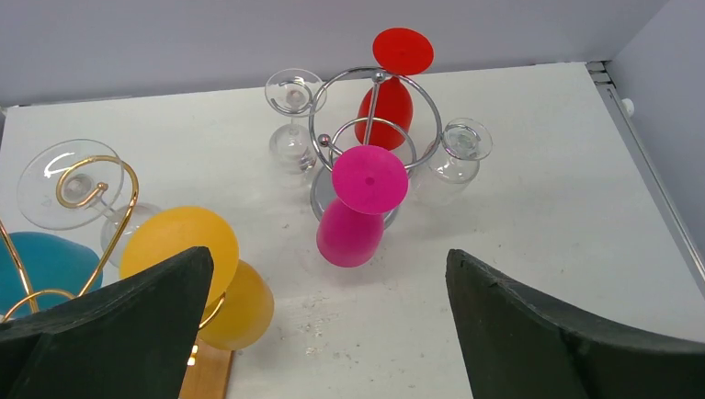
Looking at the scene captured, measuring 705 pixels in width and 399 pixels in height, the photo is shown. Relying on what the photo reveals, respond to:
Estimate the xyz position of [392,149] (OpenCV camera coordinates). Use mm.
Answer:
(60, -77, 618)

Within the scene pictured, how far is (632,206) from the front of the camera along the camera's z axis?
713mm

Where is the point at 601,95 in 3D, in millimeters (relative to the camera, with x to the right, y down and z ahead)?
(513, -215, 832)

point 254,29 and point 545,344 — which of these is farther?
point 254,29

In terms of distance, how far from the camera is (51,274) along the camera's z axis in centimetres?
33.3

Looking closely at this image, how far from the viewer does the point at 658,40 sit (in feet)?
2.52

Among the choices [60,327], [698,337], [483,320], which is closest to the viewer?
[60,327]

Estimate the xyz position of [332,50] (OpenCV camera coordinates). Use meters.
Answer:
(-0.036, -0.262, 0.703)

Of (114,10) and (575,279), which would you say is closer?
(114,10)

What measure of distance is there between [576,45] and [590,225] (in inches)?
14.81

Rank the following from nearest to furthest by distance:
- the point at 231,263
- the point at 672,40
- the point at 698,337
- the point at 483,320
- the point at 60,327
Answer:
the point at 60,327
the point at 483,320
the point at 231,263
the point at 698,337
the point at 672,40

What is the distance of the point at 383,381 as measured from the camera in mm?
553

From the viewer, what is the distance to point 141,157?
0.66 m

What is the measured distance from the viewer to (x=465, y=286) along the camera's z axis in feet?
0.41

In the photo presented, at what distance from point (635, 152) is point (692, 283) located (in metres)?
0.26

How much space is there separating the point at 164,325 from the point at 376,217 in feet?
1.17

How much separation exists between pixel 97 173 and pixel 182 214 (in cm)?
6.8

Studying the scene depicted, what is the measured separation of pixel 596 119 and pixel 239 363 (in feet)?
2.56

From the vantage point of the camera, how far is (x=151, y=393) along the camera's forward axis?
0.330 feet

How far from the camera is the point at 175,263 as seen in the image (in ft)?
0.39

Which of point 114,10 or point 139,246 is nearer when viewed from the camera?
point 139,246

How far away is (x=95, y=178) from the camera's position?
0.27 m

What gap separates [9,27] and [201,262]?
65.0 centimetres
